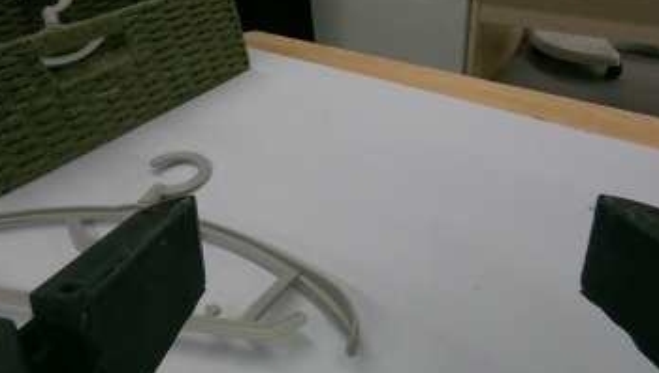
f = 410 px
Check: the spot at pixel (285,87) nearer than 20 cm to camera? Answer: No.
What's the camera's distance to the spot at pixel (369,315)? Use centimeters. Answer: 25.9 cm.
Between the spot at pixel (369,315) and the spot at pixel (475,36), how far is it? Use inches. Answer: 56.1 in.
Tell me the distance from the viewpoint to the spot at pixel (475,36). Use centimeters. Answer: 143.9 cm.
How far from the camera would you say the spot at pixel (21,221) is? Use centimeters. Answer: 37.5 cm.
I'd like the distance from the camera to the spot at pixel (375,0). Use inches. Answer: 61.4 in.
